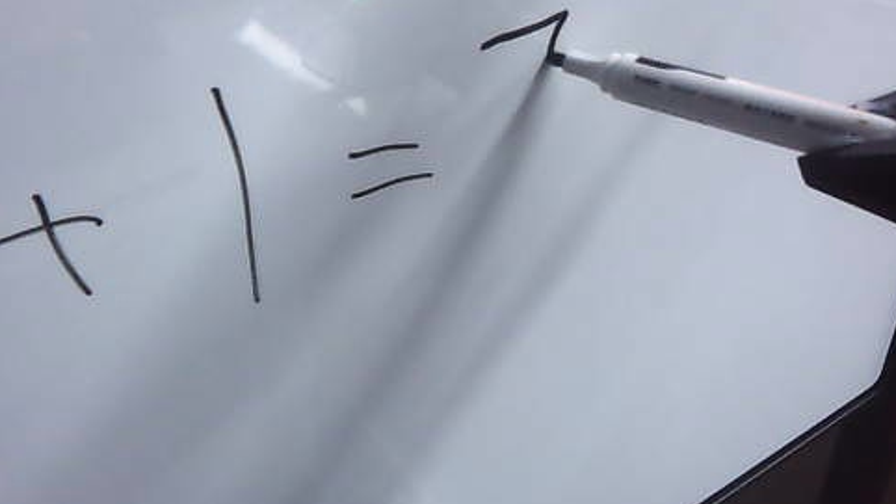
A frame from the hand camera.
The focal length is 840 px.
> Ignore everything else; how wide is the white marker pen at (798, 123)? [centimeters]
1.4 centimeters
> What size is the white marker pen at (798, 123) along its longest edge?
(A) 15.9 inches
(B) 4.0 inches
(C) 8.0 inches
(B) 4.0 inches
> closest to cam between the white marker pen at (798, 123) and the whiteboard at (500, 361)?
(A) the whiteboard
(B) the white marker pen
(B) the white marker pen
